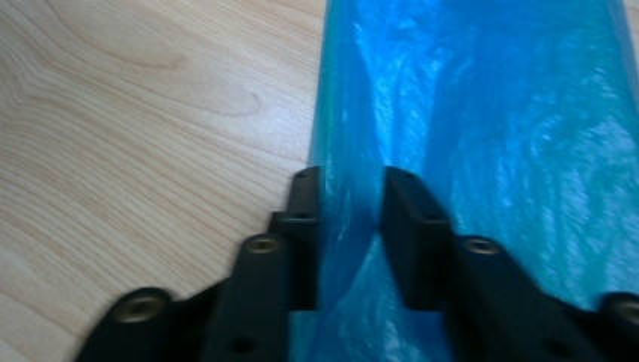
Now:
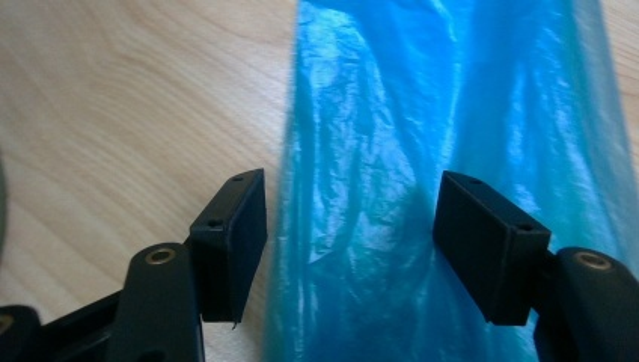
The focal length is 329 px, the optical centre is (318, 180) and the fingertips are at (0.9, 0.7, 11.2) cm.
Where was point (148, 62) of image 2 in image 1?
[56, 99]
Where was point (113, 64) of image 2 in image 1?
[23, 104]
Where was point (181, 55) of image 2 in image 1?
[87, 89]
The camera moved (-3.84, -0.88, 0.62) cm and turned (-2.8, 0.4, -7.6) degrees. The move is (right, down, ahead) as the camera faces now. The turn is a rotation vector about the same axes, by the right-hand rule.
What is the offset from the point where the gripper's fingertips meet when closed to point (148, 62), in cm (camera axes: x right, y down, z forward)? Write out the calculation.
In image 1: (56, 99)
Lens distortion: small
Corrected for the turn = (56, 99) rotated by (2.8, -0.4, 7.6) degrees = (62, 46)
Disparity in x = 62 - 148 = -86 px
Pixels from centre = 62 - 318 = -256 px
Depth = (focal length * move right - pixels from centre * move ahead) / disparity = (329 * (-3.84) - (-256) * 0.62) / (-86) = (-1263.36 - (-158.72)) / (-86) = -1104.64 / (-86) = 12.8 cm
Right of the camera = (x - centre x) * depth / focal length = (148 - 318) * 12.8 / 329 = -6.6 cm
Down from the camera = (y - centre y) * depth / focal length = (62 - 180) * 12.8 / 329 = -4.6 cm
From the fingertips = (right, down, depth) - fingertips = (-6.6, -4.6, 12.8) - (0.9, 0.7, 11.2) = (-7.5, -5.3, 1.6) cm
Between the fingers? no
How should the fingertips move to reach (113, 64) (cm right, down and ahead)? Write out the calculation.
In image 1: (23, 104)
Lens distortion: small
Corrected for the turn = (23, 104) rotated by (2.8, -0.4, 7.6) degrees = (28, 47)
Disparity in x = 28 - 113 = -85 px
Pixels from centre = 28 - 318 = -290 px
Depth = (focal length * move right - pixels from centre * move ahead) / disparity = (329 * (-3.84) - (-290) * 0.62) / (-85) = (-1263.36 - (-179.8)) / (-85) = -1083.56 / (-85) = 12.7 cm
Right of the camera = (x - centre x) * depth / focal length = (113 - 318) * 12.7 / 329 = -7.9 cm
Down from the camera = (y - centre y) * depth / focal length = (64 - 180) * 12.7 / 329 = -4.5 cm
From the fingertips = (right, down, depth) - fingertips = (-7.9, -4.5, 12.7) - (0.9, 0.7, 11.2) = (-8.8, -5.2, 1.5) cm
Between the fingers? no
